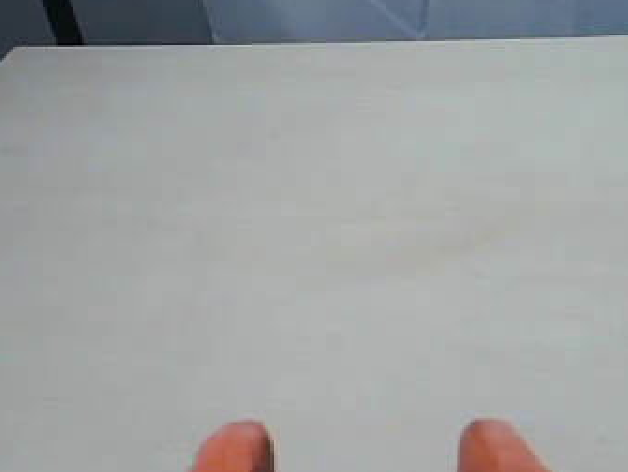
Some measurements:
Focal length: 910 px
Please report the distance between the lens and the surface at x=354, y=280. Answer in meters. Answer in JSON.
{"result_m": 0.467}

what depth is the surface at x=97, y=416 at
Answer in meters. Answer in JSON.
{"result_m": 0.427}

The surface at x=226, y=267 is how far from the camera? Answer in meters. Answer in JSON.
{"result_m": 0.492}

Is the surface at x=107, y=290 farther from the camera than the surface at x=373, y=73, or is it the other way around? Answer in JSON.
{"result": "surface at x=373, y=73"}

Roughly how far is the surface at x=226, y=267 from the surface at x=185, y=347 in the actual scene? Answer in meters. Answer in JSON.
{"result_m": 0.057}

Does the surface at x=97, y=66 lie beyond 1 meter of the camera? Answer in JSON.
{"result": false}

